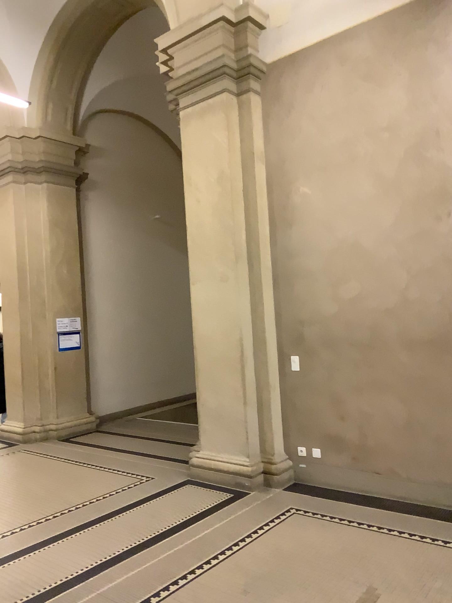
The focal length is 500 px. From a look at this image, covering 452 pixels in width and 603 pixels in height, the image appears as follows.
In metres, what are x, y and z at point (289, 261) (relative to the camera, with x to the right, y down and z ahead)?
(0.64, -0.33, 4.97)

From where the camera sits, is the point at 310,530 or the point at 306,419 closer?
the point at 310,530

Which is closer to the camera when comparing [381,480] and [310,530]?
[310,530]

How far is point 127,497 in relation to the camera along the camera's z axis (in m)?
4.62

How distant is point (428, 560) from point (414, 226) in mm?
2509

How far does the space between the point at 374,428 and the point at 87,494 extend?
8.99ft

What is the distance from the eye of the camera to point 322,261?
4.76 meters

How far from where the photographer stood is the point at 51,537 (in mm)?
3871

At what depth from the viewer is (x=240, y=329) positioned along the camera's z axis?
498cm

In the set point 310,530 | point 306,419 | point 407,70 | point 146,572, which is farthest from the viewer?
point 306,419

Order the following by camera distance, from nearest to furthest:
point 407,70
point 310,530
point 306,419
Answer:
1. point 310,530
2. point 407,70
3. point 306,419

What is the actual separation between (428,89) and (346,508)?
351cm

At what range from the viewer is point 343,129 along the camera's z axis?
4602 millimetres

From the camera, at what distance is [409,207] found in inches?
167

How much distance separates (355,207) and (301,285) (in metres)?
0.90

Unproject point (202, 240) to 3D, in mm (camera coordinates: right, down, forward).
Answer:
(-223, -541, 4957)

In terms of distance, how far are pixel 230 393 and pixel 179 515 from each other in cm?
128

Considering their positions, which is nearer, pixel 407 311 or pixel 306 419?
pixel 407 311

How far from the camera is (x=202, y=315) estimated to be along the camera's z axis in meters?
4.92

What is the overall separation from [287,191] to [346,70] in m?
1.20

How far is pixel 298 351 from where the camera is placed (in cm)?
494

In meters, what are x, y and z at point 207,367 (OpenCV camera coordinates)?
(-0.18, 0.72, 4.97)

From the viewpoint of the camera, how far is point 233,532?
3766mm
